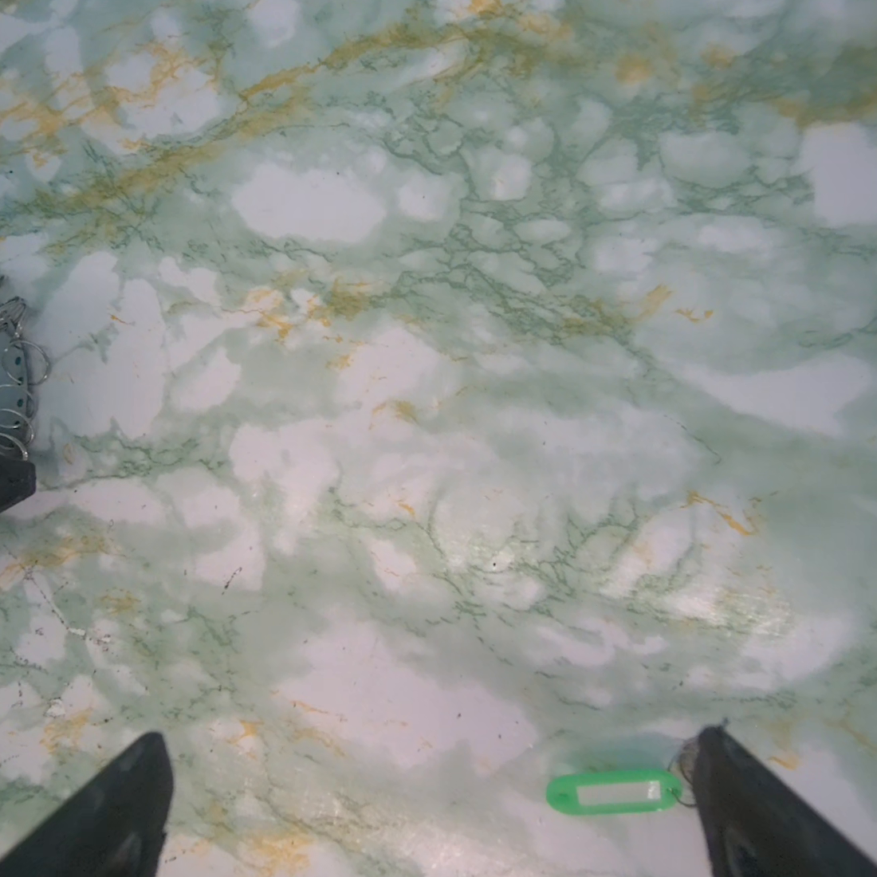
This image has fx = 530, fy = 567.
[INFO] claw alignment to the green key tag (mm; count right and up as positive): [73, -105]
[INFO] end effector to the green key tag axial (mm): 65
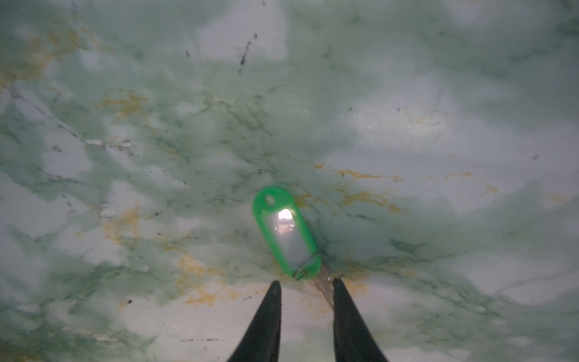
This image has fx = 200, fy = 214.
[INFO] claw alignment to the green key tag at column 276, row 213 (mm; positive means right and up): [-12, 31]
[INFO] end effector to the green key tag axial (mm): 17
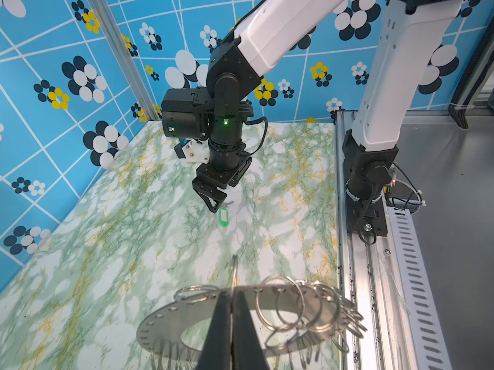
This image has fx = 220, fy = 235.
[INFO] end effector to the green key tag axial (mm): 350
